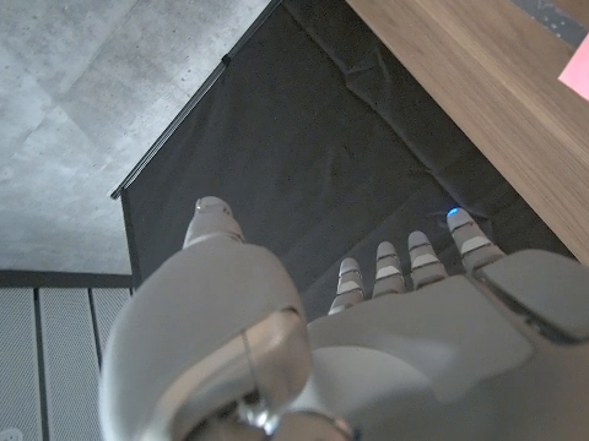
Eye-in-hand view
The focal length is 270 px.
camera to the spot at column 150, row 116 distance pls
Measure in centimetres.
approx. 94.0 cm
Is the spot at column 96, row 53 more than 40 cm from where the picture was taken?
yes
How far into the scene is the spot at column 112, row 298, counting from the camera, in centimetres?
approx. 154.4 cm
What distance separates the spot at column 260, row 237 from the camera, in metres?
approx. 0.631 m
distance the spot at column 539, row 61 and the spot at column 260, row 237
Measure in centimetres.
approx. 52.6 cm
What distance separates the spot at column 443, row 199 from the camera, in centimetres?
approx. 43.9 cm
